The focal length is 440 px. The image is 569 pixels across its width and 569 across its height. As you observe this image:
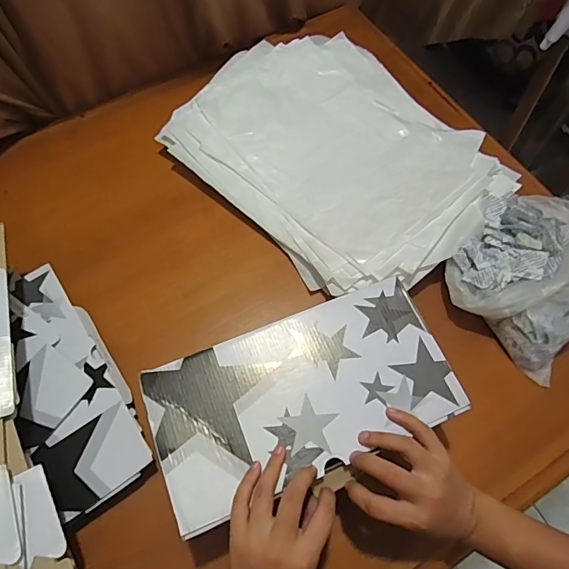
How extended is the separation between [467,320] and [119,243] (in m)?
0.461

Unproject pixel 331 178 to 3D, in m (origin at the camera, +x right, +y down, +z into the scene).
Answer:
(0.064, -0.144, 0.594)

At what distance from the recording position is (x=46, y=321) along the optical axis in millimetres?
508

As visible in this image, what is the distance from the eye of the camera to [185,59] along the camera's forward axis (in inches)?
28.04

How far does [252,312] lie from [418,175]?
289 mm

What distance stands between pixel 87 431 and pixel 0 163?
42.8 cm

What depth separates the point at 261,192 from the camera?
592mm

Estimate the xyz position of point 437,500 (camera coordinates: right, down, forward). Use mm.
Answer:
(124, 175, 355)

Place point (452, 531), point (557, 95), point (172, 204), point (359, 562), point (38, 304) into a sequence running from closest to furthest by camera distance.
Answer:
point (452, 531) < point (359, 562) < point (38, 304) < point (172, 204) < point (557, 95)

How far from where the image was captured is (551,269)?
1.614ft

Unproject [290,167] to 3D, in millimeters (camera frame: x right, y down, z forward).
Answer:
(8, -162, 605)

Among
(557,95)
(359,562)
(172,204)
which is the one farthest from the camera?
(557,95)

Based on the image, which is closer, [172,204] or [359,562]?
[359,562]

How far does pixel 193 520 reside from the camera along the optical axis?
36.3cm

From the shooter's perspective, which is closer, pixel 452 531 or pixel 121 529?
pixel 452 531

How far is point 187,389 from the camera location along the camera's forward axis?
1.344 ft

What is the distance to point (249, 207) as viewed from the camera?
0.585 m

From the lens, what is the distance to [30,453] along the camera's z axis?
0.444m

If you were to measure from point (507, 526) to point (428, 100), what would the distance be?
1.905 feet

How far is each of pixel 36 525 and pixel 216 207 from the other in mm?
403

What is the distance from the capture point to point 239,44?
0.714m

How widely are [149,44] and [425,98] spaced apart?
0.431 meters

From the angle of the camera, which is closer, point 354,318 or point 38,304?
point 354,318
